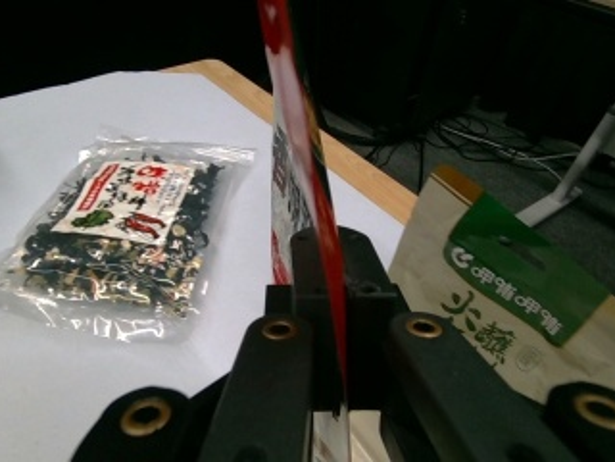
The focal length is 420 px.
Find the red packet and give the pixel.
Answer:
(298, 174)

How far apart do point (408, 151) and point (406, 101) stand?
0.723 feet

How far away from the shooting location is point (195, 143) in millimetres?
496

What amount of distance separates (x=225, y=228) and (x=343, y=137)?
1.422m

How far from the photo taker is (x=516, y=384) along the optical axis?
231mm

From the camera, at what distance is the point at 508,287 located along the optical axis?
0.215 meters

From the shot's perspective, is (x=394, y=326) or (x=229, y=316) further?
(x=229, y=316)

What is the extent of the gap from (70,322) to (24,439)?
0.088m

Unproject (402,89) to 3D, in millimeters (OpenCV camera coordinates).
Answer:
(362, -540, 1606)

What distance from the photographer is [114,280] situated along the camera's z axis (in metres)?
0.333

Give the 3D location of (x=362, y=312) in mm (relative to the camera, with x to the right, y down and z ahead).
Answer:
(10, 15, 78)

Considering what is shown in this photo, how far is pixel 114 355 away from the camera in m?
0.311

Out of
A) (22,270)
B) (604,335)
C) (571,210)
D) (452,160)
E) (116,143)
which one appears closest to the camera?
(604,335)

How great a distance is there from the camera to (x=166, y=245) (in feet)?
1.193

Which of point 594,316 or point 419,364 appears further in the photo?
point 594,316

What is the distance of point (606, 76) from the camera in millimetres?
1672

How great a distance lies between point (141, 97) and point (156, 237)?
314 mm

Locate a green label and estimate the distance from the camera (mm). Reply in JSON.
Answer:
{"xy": [516, 289], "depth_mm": 212}

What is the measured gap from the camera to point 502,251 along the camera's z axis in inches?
8.30
